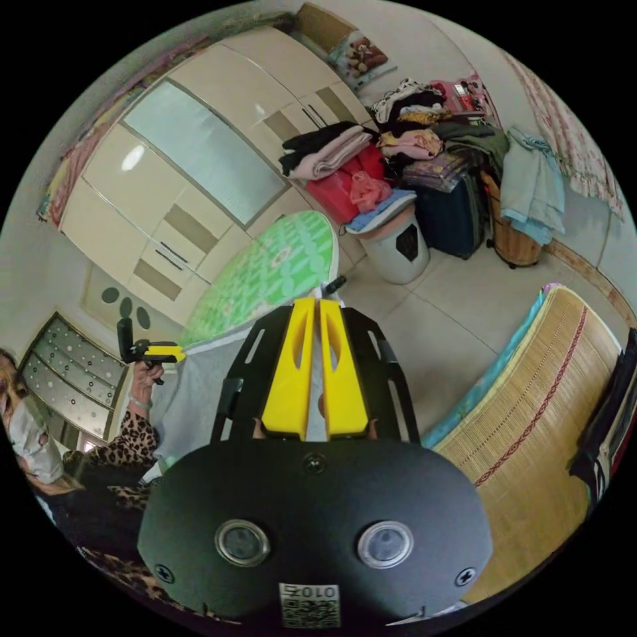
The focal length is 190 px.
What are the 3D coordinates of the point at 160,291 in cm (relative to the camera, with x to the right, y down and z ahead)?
(-118.1, -25.0, 107.4)

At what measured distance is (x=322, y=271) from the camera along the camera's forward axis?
1.009 ft

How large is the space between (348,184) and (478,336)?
41.37 inches

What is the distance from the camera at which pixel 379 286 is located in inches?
51.59

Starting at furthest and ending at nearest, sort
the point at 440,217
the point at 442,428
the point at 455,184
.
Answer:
the point at 440,217, the point at 455,184, the point at 442,428

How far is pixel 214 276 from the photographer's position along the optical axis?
3.889ft

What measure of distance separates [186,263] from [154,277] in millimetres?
285

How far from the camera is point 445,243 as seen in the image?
0.983 meters

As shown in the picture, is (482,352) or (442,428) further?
(482,352)

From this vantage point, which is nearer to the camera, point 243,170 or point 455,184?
point 455,184

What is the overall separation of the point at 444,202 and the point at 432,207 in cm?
10.4

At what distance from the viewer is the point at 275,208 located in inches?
42.66

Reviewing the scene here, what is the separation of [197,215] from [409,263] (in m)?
1.398

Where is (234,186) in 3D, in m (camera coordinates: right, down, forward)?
(-0.536, -0.881, 0.915)

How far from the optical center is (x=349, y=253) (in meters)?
1.419

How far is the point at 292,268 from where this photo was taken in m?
0.388

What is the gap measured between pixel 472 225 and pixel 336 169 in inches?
32.24

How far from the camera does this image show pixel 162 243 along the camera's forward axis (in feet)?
2.997

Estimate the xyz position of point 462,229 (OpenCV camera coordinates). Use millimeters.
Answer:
(807, -534, 775)

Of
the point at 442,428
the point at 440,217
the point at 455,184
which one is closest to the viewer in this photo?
the point at 442,428

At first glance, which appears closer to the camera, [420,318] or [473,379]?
[473,379]

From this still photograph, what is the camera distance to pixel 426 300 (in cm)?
102.4

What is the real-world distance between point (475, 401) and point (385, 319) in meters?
0.890
